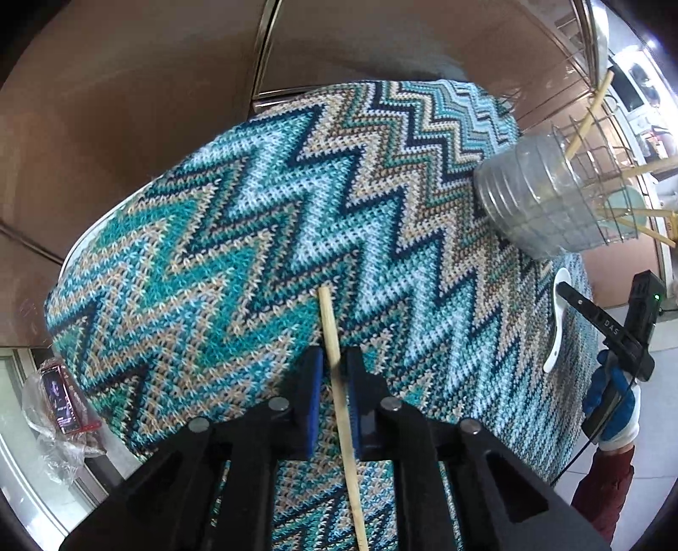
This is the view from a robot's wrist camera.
which of the surface at <197, 392> and the surface at <289, 416> does the camera see from farther away

the surface at <197, 392>

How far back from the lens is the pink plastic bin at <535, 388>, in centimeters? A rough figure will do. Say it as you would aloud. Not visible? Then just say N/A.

N/A

Does the gap between the lens and the surface at <146, 358> exceed 5 centimetres? True or false?

true

Point to a zigzag knitted cloth. Not visible? Then just say N/A.

<254, 237>

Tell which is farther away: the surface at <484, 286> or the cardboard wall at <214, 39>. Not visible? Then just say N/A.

N/A

